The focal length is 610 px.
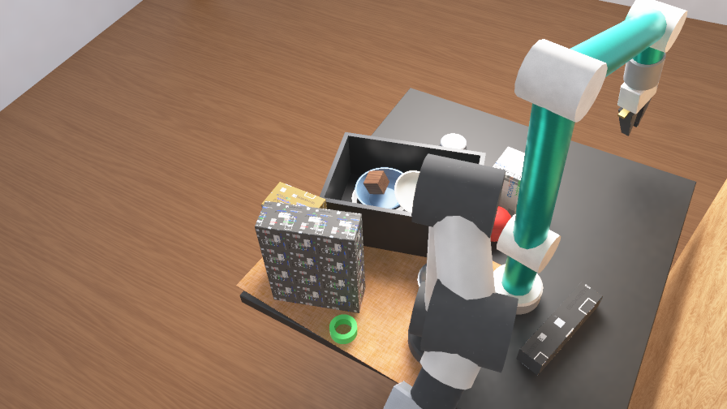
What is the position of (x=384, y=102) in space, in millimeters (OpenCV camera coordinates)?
(98, -480, 2864)

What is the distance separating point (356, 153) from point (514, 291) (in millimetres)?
453

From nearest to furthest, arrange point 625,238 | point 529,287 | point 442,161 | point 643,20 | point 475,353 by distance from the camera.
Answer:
point 475,353 → point 442,161 → point 643,20 → point 529,287 → point 625,238

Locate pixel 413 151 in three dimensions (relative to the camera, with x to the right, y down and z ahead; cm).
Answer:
(10.5, -11.2, 128.1)

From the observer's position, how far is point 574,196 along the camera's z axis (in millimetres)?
1322

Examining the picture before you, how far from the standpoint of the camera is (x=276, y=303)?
1.165 meters

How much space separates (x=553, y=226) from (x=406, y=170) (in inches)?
13.11

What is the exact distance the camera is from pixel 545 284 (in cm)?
117.7

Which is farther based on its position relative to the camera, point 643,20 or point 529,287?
point 529,287

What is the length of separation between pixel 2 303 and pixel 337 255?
174.3 cm

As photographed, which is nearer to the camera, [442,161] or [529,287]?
[442,161]

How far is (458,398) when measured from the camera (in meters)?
0.750

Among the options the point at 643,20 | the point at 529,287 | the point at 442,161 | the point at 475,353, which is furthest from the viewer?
the point at 529,287

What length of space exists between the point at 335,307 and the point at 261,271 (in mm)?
177

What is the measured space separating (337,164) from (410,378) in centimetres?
45.0

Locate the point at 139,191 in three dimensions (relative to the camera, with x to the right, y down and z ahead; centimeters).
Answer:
(-93.4, -5.6, 253.7)

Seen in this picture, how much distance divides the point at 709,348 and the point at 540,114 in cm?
44.3

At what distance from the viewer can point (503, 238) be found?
102.9cm

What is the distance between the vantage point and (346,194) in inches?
52.79

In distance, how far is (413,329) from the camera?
1011 mm

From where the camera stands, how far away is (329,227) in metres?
0.995

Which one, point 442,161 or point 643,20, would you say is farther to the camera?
point 643,20

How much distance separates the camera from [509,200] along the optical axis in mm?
1249
